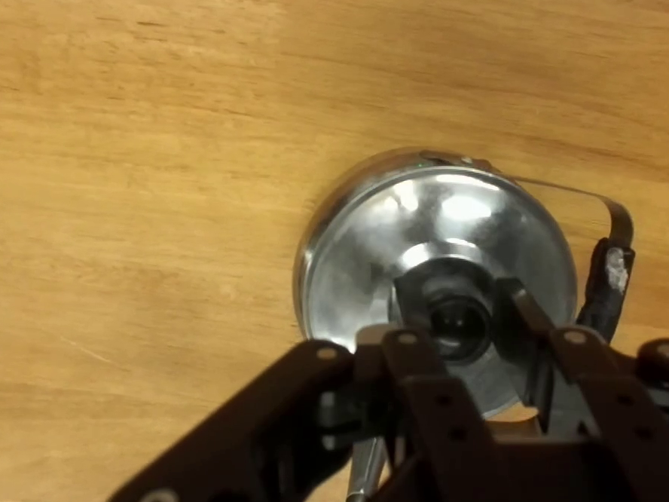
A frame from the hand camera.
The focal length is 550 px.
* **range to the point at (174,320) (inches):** 11.8
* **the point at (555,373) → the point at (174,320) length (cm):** 22.2
